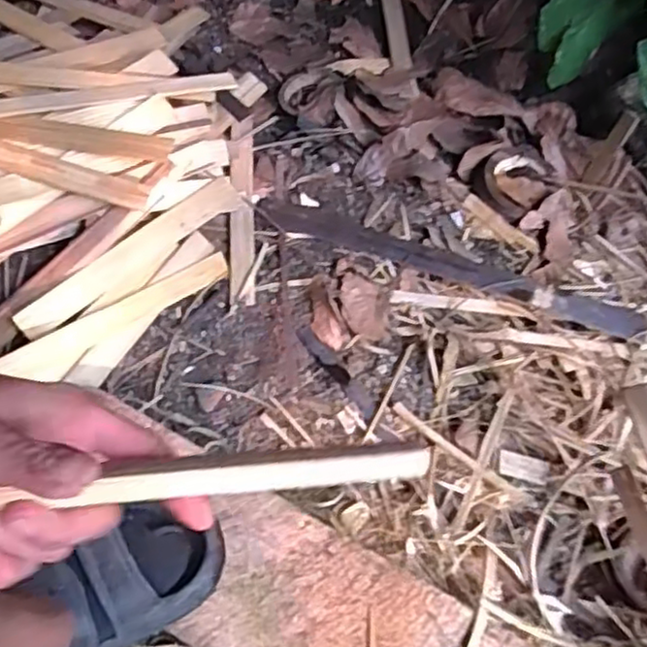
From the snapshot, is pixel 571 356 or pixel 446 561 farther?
pixel 571 356

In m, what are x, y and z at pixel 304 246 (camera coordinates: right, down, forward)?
(-0.019, -0.076, 0.686)

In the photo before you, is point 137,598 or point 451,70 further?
point 451,70

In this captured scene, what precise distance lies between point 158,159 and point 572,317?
0.412 meters

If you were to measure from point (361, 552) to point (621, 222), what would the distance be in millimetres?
436

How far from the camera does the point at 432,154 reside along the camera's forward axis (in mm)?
756

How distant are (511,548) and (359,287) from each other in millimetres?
253

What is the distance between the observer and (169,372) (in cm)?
62.1

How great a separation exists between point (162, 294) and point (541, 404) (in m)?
0.355

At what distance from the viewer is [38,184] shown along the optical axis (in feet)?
1.932

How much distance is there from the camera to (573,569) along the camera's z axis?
1.922 feet

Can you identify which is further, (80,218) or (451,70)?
(451,70)

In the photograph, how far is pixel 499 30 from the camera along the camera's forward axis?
32.94 inches

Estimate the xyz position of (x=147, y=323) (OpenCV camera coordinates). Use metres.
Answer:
(-0.160, 0.000, 0.630)

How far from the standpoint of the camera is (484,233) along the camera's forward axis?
727 mm

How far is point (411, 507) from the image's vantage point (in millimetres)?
580

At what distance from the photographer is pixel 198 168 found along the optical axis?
647 millimetres

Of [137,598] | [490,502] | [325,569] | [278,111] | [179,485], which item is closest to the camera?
[179,485]

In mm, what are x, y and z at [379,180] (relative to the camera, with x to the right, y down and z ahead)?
(59, -152, 736)

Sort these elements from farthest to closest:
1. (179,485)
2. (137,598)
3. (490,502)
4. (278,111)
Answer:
(278,111), (490,502), (137,598), (179,485)

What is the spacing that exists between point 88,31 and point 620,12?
1.747 feet

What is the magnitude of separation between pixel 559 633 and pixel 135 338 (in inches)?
16.30

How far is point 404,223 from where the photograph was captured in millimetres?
718
